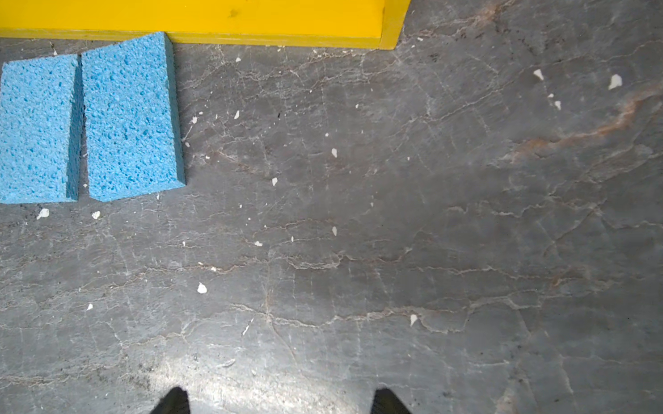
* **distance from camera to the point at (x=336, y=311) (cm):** 21.9
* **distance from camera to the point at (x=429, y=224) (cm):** 23.1
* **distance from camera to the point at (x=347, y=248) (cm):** 22.7
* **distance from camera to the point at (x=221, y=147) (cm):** 23.9
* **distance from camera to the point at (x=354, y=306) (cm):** 22.0
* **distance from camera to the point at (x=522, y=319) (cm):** 22.2
